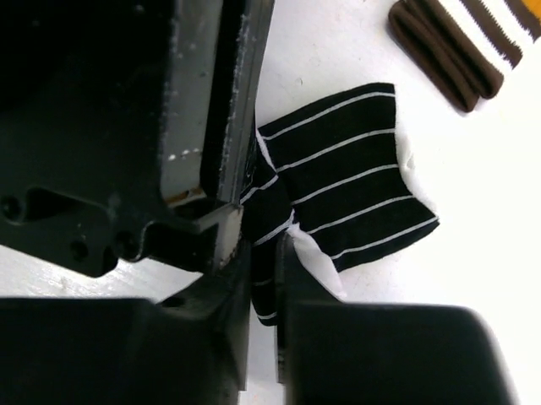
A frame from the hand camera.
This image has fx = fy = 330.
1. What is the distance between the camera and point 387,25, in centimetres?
17.1
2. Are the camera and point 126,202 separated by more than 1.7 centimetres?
yes
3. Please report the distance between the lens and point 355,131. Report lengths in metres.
0.155
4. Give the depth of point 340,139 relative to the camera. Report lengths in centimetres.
15.5
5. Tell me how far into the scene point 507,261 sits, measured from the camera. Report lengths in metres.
0.191
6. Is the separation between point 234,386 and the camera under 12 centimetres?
yes
